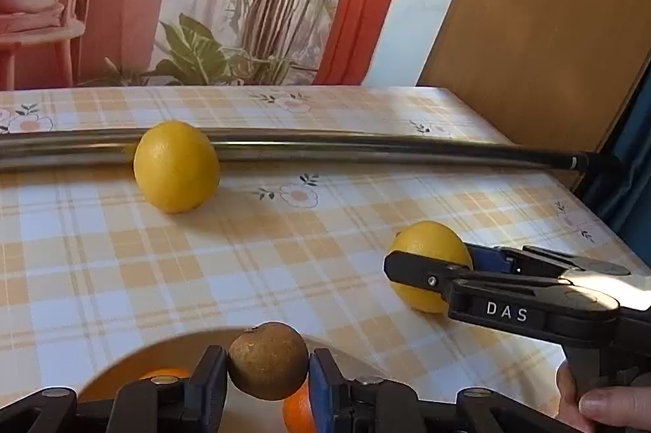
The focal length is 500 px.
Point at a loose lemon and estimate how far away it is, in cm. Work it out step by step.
Position in the image: (176, 167)
Edge pixels: (155, 126), (196, 208)
Size in pixels = √((196 - 155)² + (208 - 126)²) = 92 px
Real size ≈ 6.1 cm
Distance = focal length × real size / size in pixels = 500 × 6.1 / 92 = 33.2 cm
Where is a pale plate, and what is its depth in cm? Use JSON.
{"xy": [141, 362], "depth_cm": 21.3}
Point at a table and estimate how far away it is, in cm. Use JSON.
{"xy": [8, 270], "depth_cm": 26.1}
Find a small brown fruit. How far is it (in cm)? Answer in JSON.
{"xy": [266, 358], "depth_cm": 13.9}
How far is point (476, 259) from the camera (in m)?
0.31
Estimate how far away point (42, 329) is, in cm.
24.1
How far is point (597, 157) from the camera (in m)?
0.63
